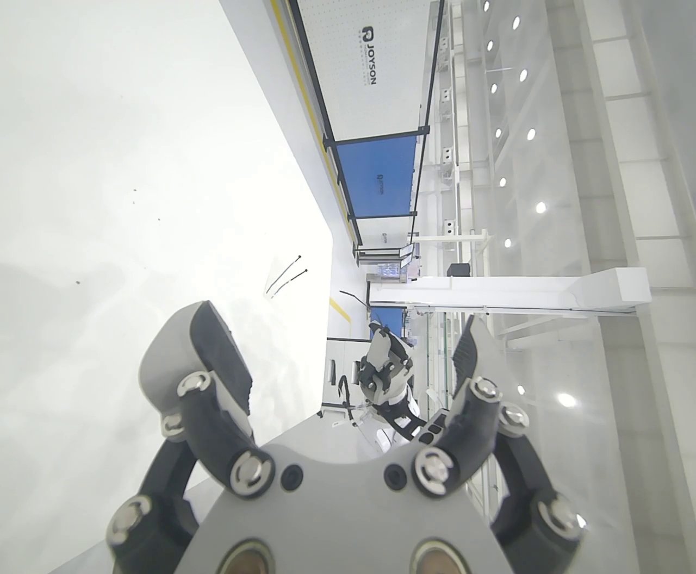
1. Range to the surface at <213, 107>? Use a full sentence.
The surface at <213, 107> sits 29.2 centimeters from the camera.
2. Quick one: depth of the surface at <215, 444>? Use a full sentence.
The surface at <215, 444> is at a depth of 6.4 centimeters.
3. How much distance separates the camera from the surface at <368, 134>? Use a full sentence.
The surface at <368, 134> sits 188.9 centimeters from the camera.
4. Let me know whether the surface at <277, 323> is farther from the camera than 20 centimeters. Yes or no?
Yes.
